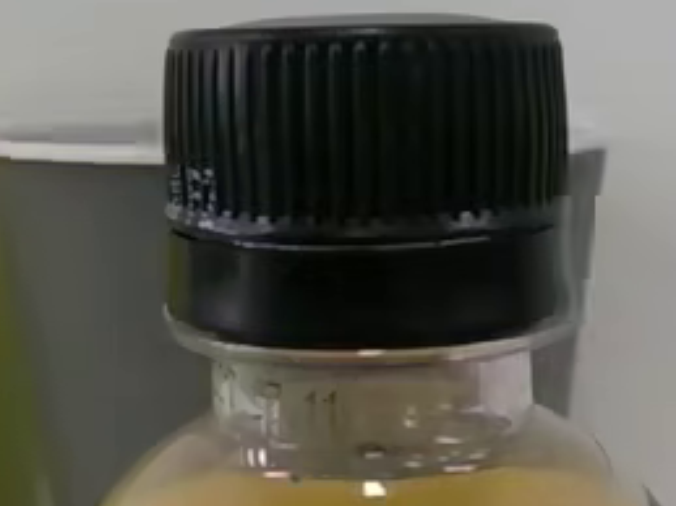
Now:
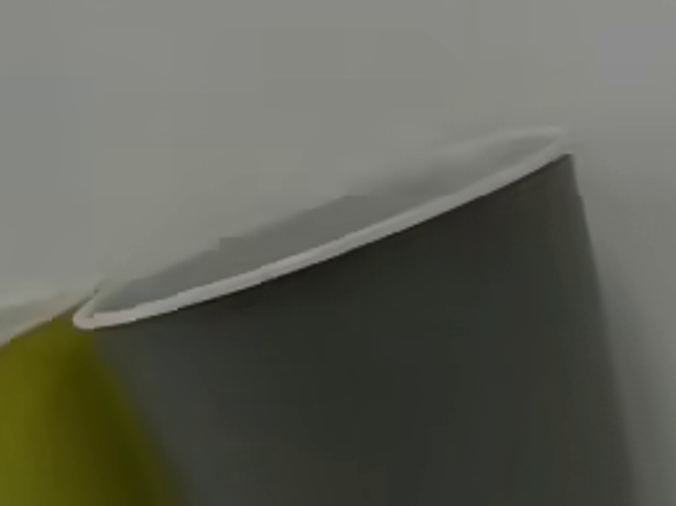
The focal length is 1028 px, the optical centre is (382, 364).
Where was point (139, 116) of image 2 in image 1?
out of view
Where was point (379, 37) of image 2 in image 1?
out of view
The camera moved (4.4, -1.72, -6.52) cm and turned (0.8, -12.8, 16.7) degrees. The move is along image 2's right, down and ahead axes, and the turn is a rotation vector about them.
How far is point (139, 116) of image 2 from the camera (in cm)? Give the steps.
Same point in image 1: out of view, so can't triangulate
Depth by eye ≈ 49.7 cm
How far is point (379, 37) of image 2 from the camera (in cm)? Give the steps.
Same point in image 1: out of view, so can't triangulate
Depth by eye ≈ 46.2 cm
